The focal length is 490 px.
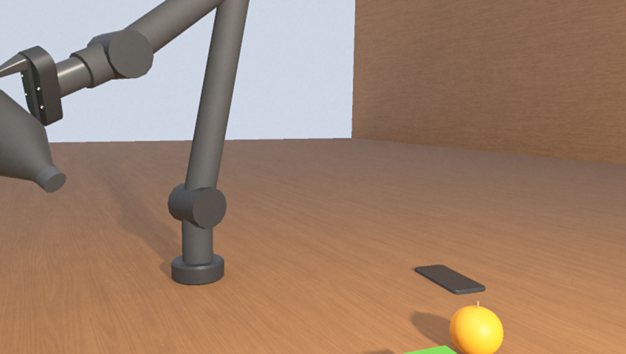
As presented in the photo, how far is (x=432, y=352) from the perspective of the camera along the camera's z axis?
0.542 meters

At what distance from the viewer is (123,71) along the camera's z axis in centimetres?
76.1

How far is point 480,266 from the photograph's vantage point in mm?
1032

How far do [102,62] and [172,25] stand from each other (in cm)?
14.0

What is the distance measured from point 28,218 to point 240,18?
92.6 cm

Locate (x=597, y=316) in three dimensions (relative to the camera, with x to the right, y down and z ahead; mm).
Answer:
(455, 223, 788)

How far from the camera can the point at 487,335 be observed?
62.2 centimetres

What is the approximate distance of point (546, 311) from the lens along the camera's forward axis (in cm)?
80.2

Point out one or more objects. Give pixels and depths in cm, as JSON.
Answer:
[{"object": "phone", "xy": [449, 279], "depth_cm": 92.2}]

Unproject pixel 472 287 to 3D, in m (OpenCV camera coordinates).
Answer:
(0.285, 0.199, 0.881)

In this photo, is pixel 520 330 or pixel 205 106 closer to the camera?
pixel 520 330

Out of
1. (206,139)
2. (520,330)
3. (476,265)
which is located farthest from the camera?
(476,265)

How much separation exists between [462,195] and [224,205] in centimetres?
124.4

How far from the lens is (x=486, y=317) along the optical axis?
63.4cm

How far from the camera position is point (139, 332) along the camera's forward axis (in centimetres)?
70.3

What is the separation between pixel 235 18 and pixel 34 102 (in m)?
0.375

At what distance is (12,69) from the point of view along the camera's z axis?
25.25 inches

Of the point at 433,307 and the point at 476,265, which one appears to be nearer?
the point at 433,307
